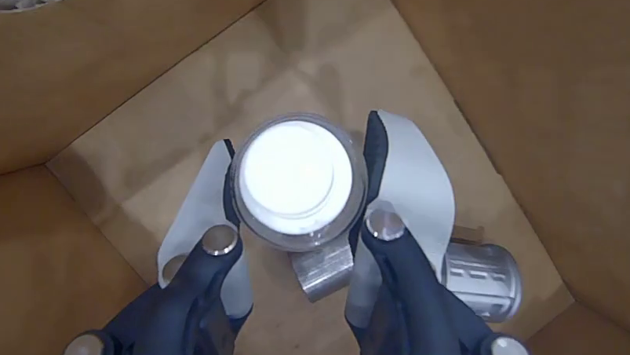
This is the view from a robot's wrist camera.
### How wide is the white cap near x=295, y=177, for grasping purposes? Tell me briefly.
roughly 1.2 in

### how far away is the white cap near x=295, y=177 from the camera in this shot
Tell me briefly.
Looks like 3.9 in.

